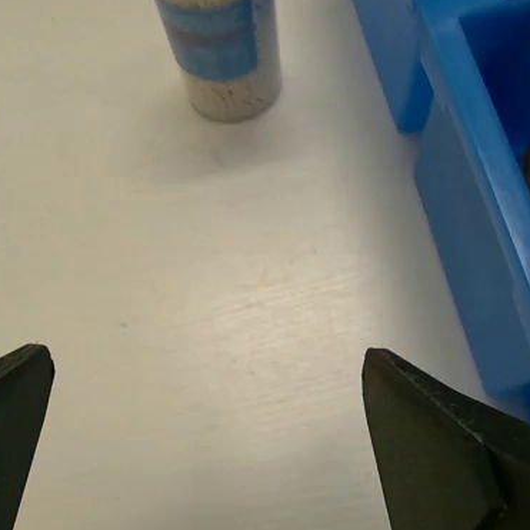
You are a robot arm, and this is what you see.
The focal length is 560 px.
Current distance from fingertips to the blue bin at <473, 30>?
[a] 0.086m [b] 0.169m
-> [b]
